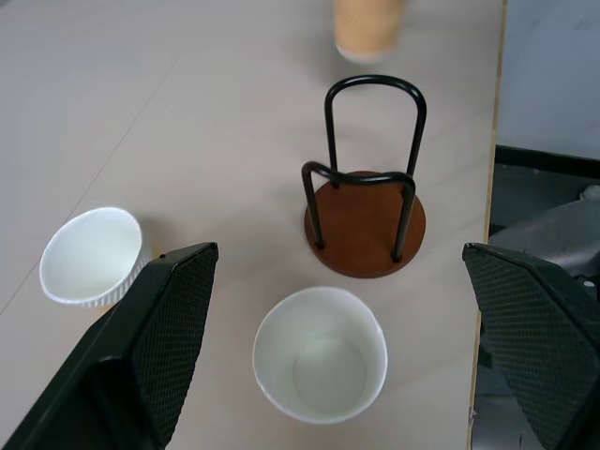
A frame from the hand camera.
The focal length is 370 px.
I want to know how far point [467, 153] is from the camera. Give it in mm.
Its depth is about 354 millimeters.
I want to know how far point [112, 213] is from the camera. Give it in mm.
Its depth is about 269 millimeters.
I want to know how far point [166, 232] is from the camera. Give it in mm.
Its depth is about 358 millimeters.
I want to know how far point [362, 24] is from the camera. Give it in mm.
Its depth is about 303 millimeters.
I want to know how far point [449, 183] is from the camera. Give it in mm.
Its depth is about 341 millimeters.
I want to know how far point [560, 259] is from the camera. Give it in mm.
Its depth is about 429 millimeters.
